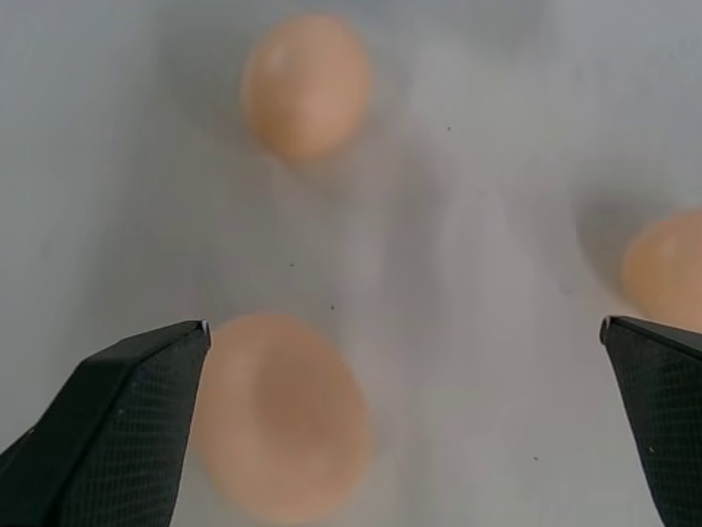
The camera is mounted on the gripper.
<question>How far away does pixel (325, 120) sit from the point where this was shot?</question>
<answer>19.0 cm.</answer>
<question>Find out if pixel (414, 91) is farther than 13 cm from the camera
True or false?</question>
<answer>True.</answer>
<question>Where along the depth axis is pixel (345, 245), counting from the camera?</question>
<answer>18.8 cm.</answer>
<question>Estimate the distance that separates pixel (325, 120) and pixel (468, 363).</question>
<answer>9.0 cm.</answer>
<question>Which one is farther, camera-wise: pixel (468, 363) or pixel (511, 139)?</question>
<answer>Pixel (511, 139).</answer>
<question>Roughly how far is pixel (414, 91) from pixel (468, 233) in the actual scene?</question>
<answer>6.5 cm.</answer>
